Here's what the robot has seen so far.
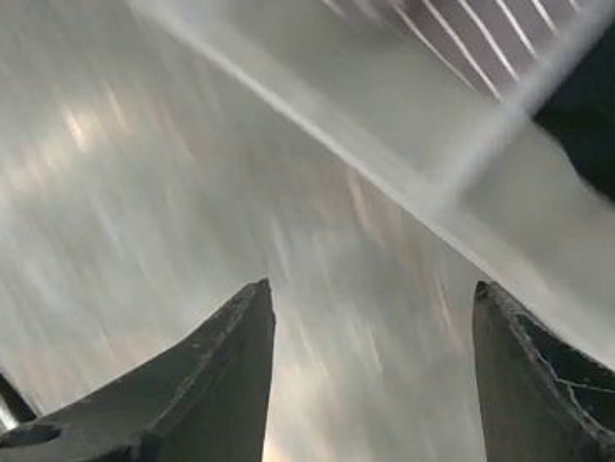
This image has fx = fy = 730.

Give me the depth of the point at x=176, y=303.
0.21 metres

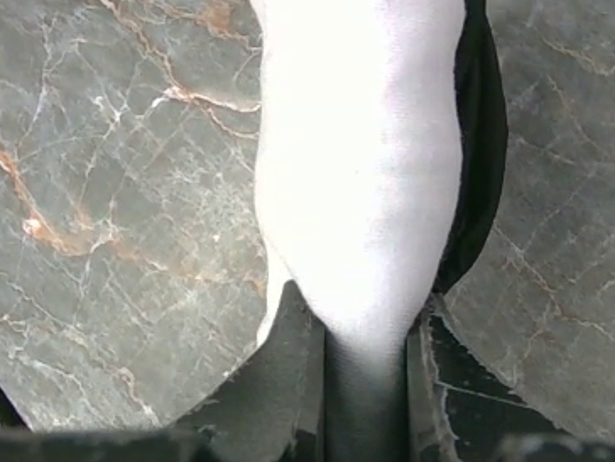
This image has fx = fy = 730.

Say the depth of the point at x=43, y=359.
0.25 metres

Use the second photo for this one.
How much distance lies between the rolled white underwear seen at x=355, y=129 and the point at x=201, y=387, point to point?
0.14 metres

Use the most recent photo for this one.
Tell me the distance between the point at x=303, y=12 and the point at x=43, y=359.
0.17 metres

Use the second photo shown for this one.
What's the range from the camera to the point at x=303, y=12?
0.12 metres

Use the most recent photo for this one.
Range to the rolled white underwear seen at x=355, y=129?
0.11 metres

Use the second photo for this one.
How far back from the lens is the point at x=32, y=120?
0.25 metres

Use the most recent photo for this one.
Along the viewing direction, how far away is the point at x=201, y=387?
0.23 metres

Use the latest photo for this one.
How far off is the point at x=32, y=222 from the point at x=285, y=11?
0.16 metres

